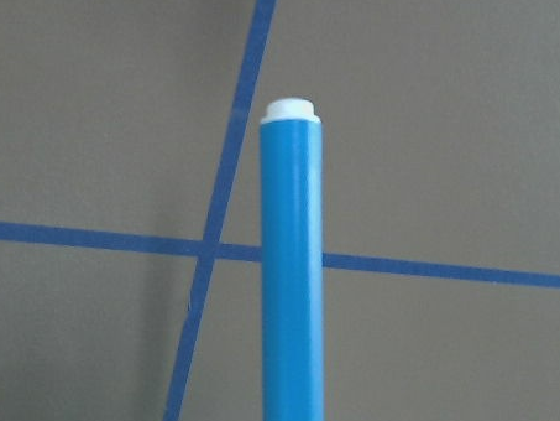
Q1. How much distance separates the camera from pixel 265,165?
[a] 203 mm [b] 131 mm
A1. b

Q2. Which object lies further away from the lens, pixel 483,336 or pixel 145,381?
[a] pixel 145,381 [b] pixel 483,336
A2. b

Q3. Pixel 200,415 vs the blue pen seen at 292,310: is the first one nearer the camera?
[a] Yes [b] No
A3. b

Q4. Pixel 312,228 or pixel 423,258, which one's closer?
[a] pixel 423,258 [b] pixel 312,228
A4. b

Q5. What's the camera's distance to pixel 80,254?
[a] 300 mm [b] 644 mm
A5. a

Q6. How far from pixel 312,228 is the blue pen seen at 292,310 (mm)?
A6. 19 mm

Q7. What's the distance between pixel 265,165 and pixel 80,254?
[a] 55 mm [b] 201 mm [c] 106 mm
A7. b

